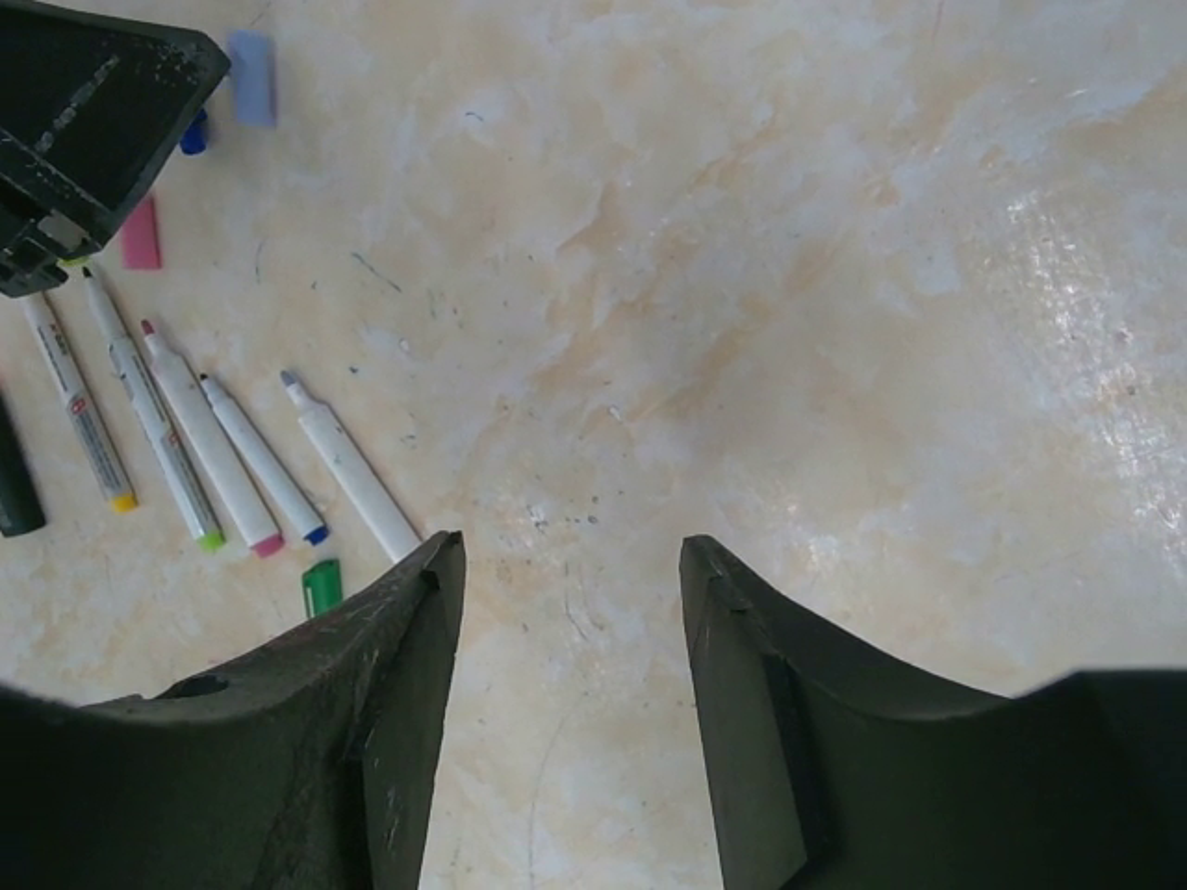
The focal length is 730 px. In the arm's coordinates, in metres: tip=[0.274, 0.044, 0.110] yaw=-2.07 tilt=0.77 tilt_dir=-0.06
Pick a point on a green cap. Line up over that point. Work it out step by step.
Green cap: pixel (323, 579)
Spot straight below the gripper: (693, 460)
Gap right in the image ≈ -0.151 m
Gap up in the image ≈ -0.062 m
Image right, in the arm's axes = (cos(yaw), sin(yaw)) = (cos(-2.07), sin(-2.07)) = (-0.479, -0.878)
Image up, in the arm's axes = (-sin(yaw), cos(yaw)) = (0.878, -0.479)
Move = gap right * image right + gap up * image up = -0.151 * (-0.479, -0.878) + (-0.062) * (0.878, -0.479) = (0.018, 0.162) m
Target = tip + move = (0.274, 0.044) + (0.018, 0.162) = (0.292, 0.206) m
Length of the move = sqrt(0.018^2 + 0.162^2) = 0.163 m
Already lined up (within 0.02 m)? 0.163 >= 0.02, so no
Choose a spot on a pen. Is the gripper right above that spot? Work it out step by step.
Pen: pixel (195, 508)
Spot straight below the gripper: (693, 460)
Gap right in the image ≈ -0.219 m
Gap up in the image ≈ -0.040 m
Image right, in the arm's axes = (cos(yaw), sin(yaw)) = (cos(-2.07), sin(-2.07)) = (-0.479, -0.878)
Image up, in the arm's axes = (-sin(yaw), cos(yaw)) = (0.878, -0.479)
Move = gap right * image right + gap up * image up = -0.219 * (-0.479, -0.878) + (-0.040) * (0.878, -0.479) = (0.070, 0.211) m
Target = tip + move = (0.274, 0.044) + (0.070, 0.211) = (0.344, 0.255) m
Length of the move = sqrt(0.070^2 + 0.211^2) = 0.222 m
Lined up (within 0.02 m)? 0.222 >= 0.02, so no
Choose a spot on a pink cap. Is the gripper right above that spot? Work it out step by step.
Pink cap: pixel (269, 546)
Spot straight below the gripper: (693, 460)
Gap right in the image ≈ -0.179 m
Gap up in the image ≈ -0.052 m
Image right, in the arm's axes = (cos(yaw), sin(yaw)) = (cos(-2.07), sin(-2.07)) = (-0.479, -0.878)
Image up, in the arm's axes = (-sin(yaw), cos(yaw)) = (0.878, -0.479)
Move = gap right * image right + gap up * image up = -0.179 * (-0.479, -0.878) + (-0.052) * (0.878, -0.479) = (0.040, 0.182) m
Target = tip + move = (0.274, 0.044) + (0.040, 0.182) = (0.314, 0.226) m
Length of the move = sqrt(0.040^2 + 0.182^2) = 0.186 m
Lined up (within 0.02 m)? 0.186 >= 0.02, so no
